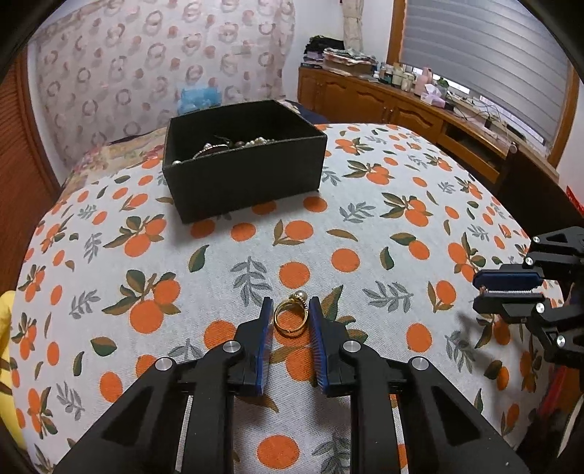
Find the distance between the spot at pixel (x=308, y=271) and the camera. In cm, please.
15.2 centimetres
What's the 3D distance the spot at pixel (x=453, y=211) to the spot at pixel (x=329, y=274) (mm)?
182 millimetres
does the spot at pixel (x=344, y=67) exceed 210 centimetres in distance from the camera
nope
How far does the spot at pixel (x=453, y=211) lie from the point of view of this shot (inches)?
8.3 inches
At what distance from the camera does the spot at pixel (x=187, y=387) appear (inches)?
2.5 inches
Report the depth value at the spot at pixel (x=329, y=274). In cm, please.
15.1 centimetres
